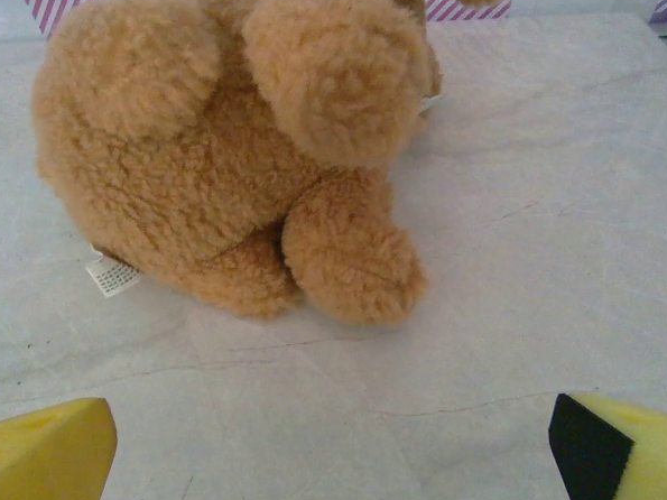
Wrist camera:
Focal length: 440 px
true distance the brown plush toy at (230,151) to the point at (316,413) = 0.103 m
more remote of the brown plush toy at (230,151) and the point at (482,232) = The point at (482,232)
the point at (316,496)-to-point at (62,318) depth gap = 0.054 m
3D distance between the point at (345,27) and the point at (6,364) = 0.198 m
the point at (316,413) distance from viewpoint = 0.169 m
